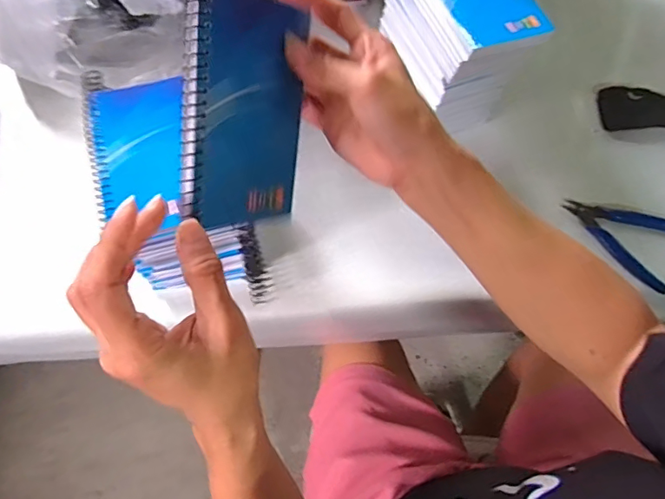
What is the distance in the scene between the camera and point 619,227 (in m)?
0.493

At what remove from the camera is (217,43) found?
250 millimetres

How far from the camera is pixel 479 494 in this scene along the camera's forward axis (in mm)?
502

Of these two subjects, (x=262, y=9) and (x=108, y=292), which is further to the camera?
(x=262, y=9)

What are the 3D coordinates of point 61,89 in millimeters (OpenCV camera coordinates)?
(-260, -153, 471)

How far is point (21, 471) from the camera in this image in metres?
1.068

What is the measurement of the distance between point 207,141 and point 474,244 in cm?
17.5

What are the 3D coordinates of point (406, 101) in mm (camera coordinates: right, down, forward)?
(44, -87, 285)

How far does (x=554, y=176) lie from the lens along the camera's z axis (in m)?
0.505

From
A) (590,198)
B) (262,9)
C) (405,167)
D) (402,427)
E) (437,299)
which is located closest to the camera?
(262,9)

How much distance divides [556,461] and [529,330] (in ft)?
0.999

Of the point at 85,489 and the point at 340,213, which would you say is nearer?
the point at 340,213

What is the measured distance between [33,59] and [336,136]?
32.7cm

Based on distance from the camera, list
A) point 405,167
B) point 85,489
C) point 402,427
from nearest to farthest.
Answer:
point 405,167 → point 402,427 → point 85,489

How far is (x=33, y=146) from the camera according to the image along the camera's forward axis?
541 millimetres

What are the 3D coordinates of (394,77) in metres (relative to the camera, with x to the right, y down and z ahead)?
(0.037, -0.102, 0.287)

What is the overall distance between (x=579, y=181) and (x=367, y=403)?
0.335m

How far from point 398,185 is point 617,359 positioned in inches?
7.21

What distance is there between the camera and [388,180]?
310mm

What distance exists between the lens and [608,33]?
58.6 centimetres

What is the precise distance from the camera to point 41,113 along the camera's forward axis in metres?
0.527

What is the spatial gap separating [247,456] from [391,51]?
0.250m

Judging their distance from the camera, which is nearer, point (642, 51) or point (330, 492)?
point (330, 492)
